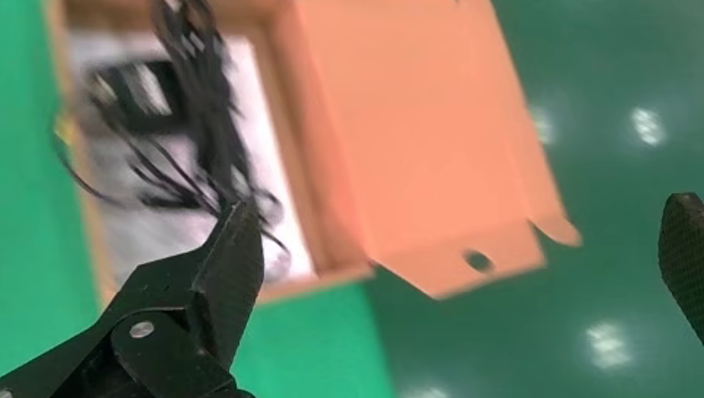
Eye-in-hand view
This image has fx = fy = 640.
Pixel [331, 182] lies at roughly 52.6 centimeters from the camera.
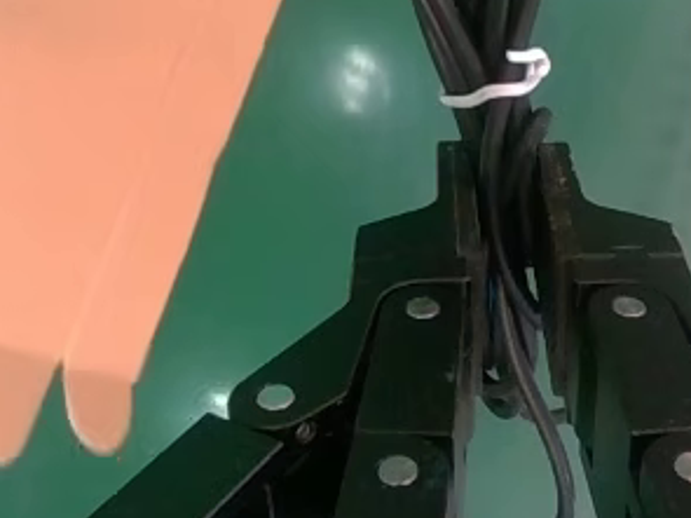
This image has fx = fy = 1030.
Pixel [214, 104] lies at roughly 53.6 centimeters from the camera.
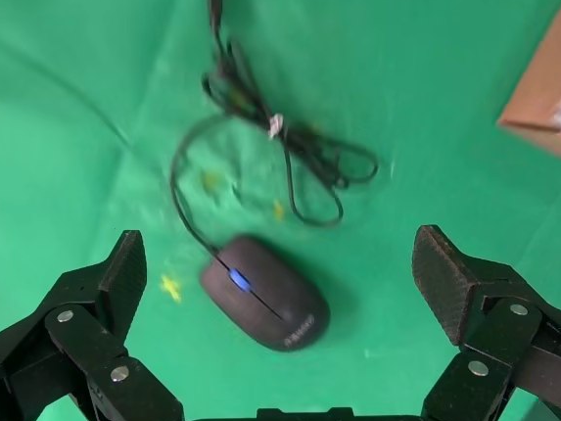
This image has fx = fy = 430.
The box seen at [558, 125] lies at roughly 35.7 centimeters from the camera.
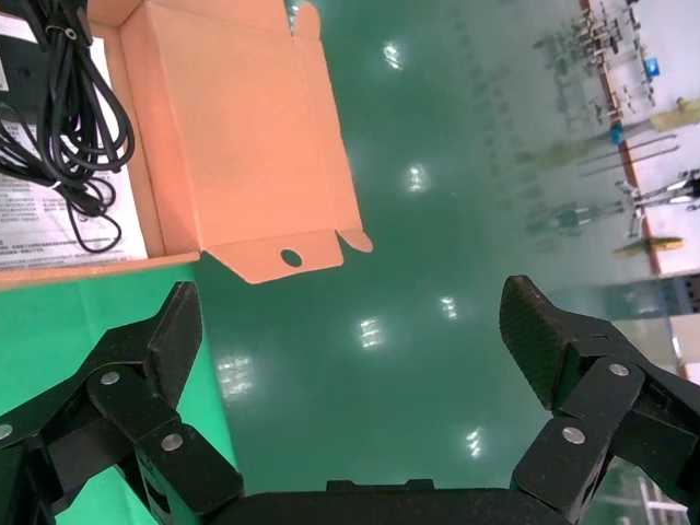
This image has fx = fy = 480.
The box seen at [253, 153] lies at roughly 48.6 centimeters from the camera.
